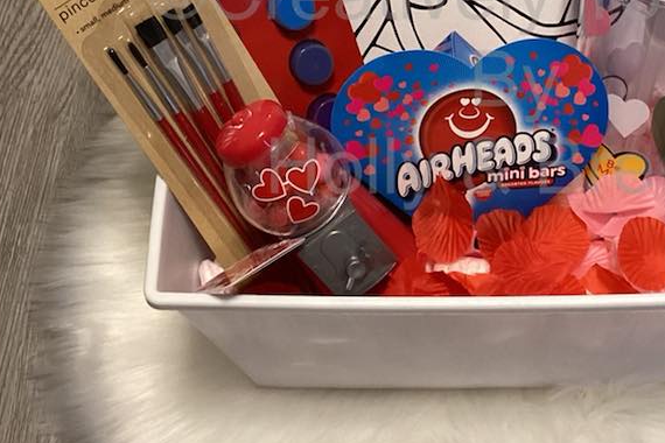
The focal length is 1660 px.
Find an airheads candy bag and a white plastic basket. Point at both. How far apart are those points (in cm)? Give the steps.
Airheads candy bag: pixel (474, 122), depth: about 74.1 cm
White plastic basket: pixel (474, 322), depth: about 68.3 cm
Offset across the image: about 8.1 cm
Depth offset = 74.1 - 68.3 = 5.8 cm
Total distance = sqrt(offset across the image^2 + depth offset^2) = sqrt(8.1^2 + 5.8^2) = 10.0 cm
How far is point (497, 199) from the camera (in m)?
0.731
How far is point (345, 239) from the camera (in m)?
0.699
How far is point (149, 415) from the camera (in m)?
0.775
